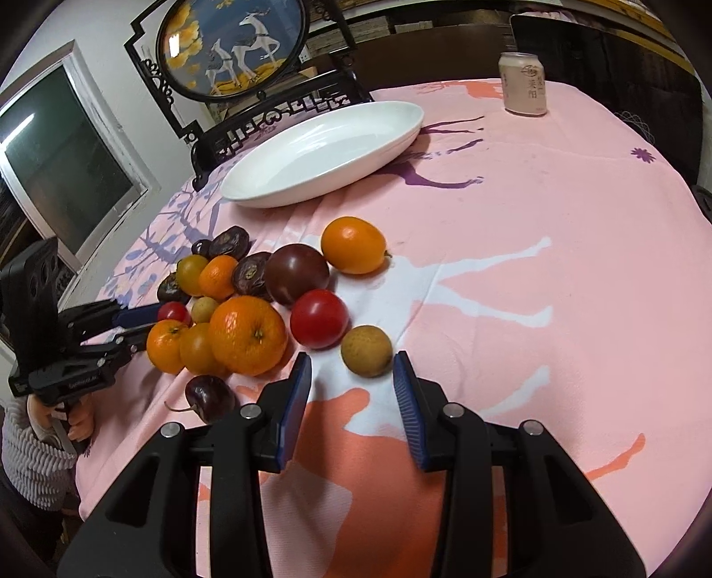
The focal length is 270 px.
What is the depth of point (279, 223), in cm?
24.6
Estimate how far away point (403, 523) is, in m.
0.08
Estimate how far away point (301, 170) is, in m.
0.31
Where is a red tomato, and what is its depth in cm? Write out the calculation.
Location: (320, 315)
Edge pixels: (300, 343), (336, 296)
Size in pixels = sqrt((336 - 300)^2 + (343 - 296)^2) = 59 px
Physical size: about 3.1 cm
Distance = focal length * physical size / size in pixels = 270 * 3.1 / 59 = 14.2 cm
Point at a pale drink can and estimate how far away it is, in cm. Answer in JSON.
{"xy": [525, 87], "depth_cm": 22.1}
